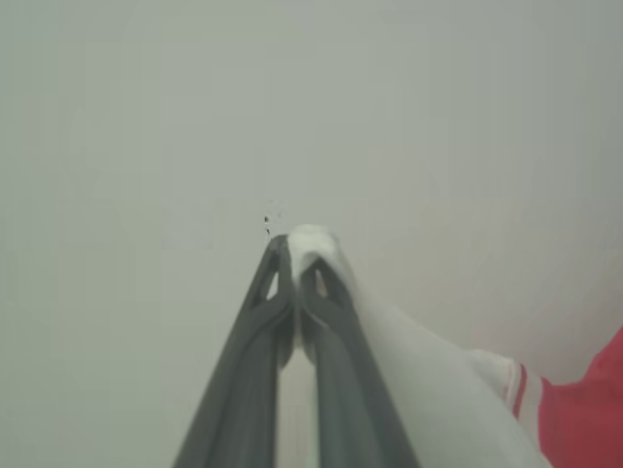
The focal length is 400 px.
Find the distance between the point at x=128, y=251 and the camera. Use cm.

32.7

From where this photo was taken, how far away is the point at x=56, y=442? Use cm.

31.6

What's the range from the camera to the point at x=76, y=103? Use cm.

33.4

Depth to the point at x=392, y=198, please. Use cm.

37.3

